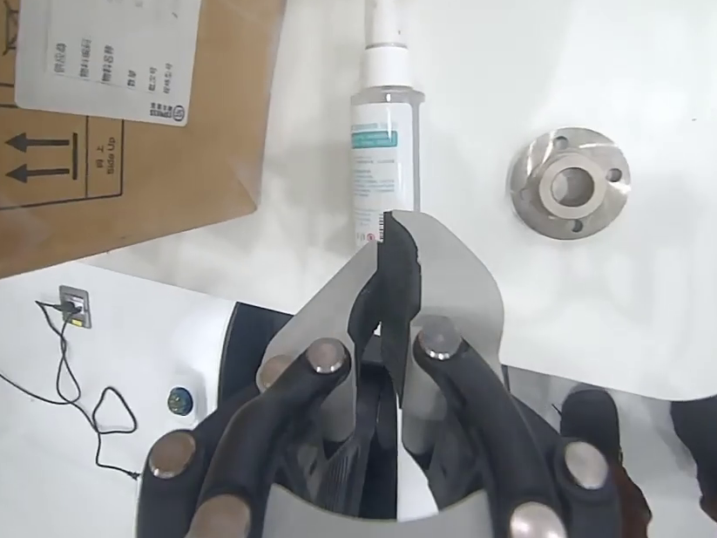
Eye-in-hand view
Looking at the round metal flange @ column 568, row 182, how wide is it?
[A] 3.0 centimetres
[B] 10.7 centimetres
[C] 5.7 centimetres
[C]
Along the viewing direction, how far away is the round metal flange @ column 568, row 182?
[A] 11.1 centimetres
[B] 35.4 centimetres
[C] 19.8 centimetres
[C]
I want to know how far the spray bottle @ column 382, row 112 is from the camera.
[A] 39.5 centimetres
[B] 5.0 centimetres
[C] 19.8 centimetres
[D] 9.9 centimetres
[C]
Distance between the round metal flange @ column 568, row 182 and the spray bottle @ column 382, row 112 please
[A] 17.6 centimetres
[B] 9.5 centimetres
[B]
